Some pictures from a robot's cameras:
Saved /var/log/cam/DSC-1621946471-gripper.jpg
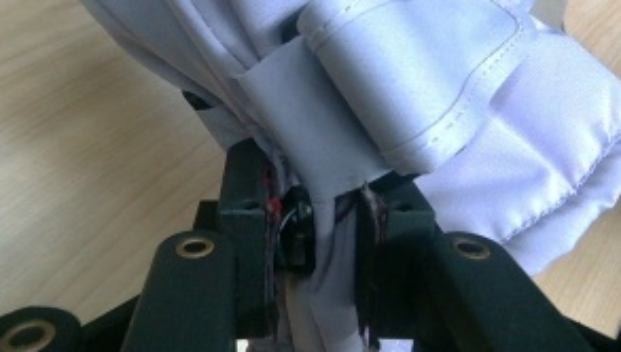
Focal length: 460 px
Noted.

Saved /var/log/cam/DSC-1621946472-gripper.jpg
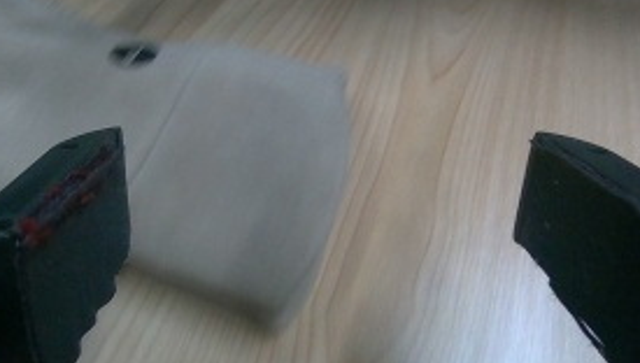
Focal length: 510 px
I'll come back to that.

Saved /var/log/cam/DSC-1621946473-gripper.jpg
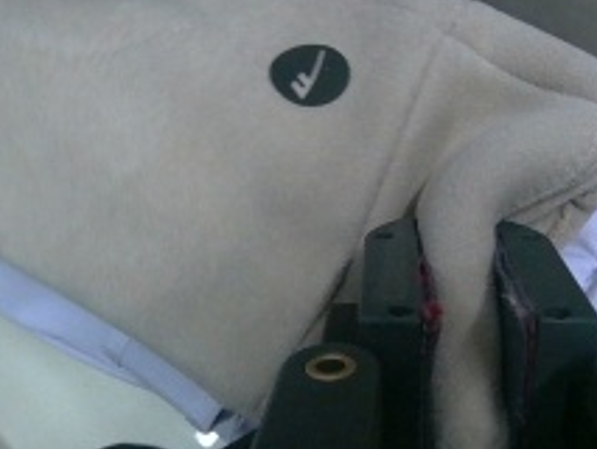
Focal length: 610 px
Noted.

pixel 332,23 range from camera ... 13.6cm
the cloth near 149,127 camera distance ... 12.6cm
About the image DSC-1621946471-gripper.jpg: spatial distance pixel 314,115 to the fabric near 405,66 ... 1.7cm
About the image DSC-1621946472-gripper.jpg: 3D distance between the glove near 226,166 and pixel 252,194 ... 1.5cm
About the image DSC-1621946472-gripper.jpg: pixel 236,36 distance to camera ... 21.2cm
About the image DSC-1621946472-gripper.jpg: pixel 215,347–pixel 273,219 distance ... 4.3cm
